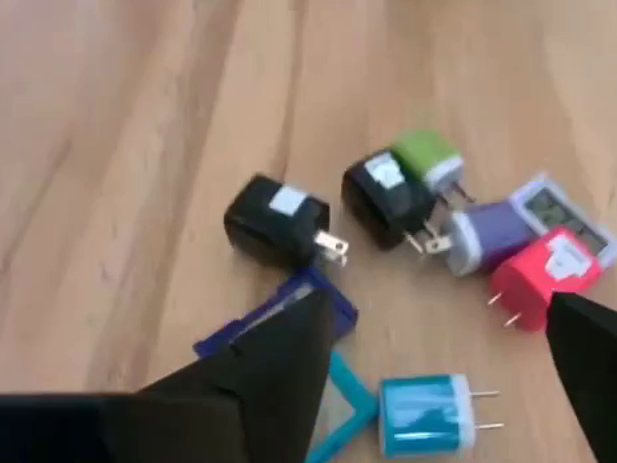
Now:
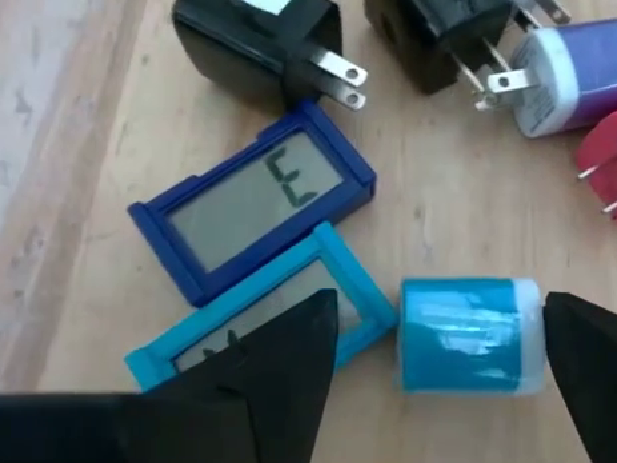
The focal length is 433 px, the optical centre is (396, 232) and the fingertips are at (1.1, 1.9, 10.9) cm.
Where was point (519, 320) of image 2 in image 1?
[456, 402]
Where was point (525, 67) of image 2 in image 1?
[448, 234]
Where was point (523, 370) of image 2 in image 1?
[461, 434]
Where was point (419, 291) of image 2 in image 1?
[392, 386]
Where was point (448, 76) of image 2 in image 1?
[399, 240]
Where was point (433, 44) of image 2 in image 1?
[390, 226]
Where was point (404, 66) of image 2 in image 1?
[370, 235]
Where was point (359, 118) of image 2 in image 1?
[343, 272]
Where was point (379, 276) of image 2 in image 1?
[363, 379]
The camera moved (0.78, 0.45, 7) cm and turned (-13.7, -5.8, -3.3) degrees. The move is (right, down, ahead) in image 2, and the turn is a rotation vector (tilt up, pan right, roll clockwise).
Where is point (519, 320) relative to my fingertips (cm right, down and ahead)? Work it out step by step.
In image 1: (456, 402)
Lens distortion: small
With the camera's turn undone = (456, 402) rotated by (13.7, 5.8, 3.3) degrees = (490, 297)
Disparity in x = 490 − 519 = -29 px
Pixels from centre = 490 − 396 = 94 px
Depth = (focal length × move right − pixels from centre × move ahead) / disparity = (433 × 0.78 − 94 × 7) / (-29) = (337.74 − 658) / (-29) = -320.26 / (-29) = 11.0 cm
Right of the camera = (x − centre x) × depth / focal length = (519 − 396) × 11.0 / 433 = 3.1 cm
Down from the camera = (y − centre y) × depth / focal length = (320 − 232) × 11.0 / 433 = 2.2 cm
From the fingertips = (right, down, depth) − fingertips = (3.1, 2.2, 11.0) − (1.1, 1.9, 10.9) = (2.0, 0.3, 0.1) cm
Between the fingers? maybe
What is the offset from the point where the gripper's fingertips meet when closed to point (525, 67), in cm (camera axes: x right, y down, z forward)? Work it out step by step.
In image 1: (448, 234)
Lens distortion: small
With the camera's turn undone = (448, 234) rotated by (13.7, 5.8, 3.3) degrees = (498, 132)
Disparity in y = 132 − 67 = 65 px
Pixels from centre = 132 − 232 = -100 px
Depth = (focal length × move down − pixels from centre × move ahead) / disparity = (433 × 0.45 − (-100) × 7) / 65 = (194.85 − (-700)) / 65 = 894.85 / 65 = 13.8 cm
Right of the camera = (x − centre x) × depth / focal length = (525 − 396) × 13.8 / 433 = 4.1 cm
Down from the camera = (y − centre y) × depth / focal length = (67 − 232) × 13.8 / 433 = -5.3 cm
From the fingertips = (right, down, depth) − fingertips = (4.1, -5.3, 13.8) − (1.1, 1.9, 10.9) = (3.0, -7.2, 2.9) cm
Between the fingers? no
